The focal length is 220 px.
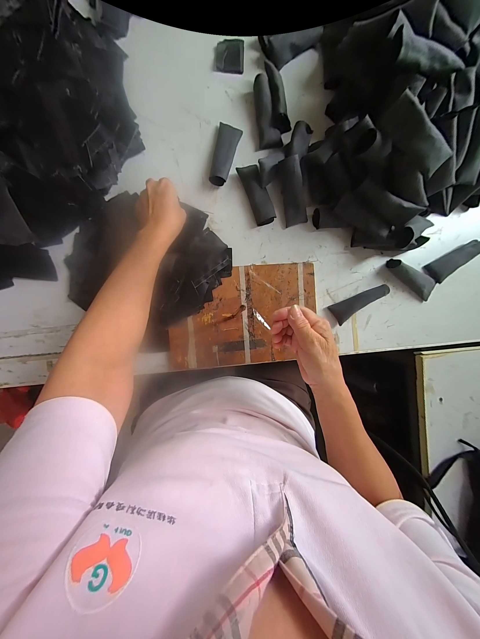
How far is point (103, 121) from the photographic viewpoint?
353 millimetres

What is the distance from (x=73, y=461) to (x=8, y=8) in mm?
597

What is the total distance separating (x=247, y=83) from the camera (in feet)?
1.295

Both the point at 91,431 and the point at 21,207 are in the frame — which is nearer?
the point at 91,431

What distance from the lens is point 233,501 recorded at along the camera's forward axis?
0.591 ft

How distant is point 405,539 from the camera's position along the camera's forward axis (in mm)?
189

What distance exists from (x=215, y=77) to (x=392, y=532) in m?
0.682

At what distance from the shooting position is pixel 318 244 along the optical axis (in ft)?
1.368

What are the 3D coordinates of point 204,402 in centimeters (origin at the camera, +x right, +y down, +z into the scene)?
(-5.9, 13.6, 35.6)

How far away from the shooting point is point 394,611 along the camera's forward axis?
143 millimetres

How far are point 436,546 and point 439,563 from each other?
0.085 ft

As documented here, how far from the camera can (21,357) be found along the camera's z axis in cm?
38.3

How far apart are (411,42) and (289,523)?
57.7 centimetres

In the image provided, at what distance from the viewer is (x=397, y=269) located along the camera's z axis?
16.03 inches

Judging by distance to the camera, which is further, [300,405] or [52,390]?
[300,405]

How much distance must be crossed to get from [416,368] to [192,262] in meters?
0.492

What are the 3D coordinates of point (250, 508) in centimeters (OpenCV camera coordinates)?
(0.8, 15.7, 18.0)

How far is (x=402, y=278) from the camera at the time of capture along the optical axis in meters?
0.414

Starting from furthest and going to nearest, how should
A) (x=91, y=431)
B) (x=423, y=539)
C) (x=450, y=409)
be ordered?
1. (x=450, y=409)
2. (x=423, y=539)
3. (x=91, y=431)

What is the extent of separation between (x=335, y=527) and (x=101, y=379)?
0.248m

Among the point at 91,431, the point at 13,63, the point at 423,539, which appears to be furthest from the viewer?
the point at 13,63

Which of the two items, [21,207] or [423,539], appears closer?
[423,539]

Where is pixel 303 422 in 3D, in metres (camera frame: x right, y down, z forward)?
(0.121, 0.195, 0.412)
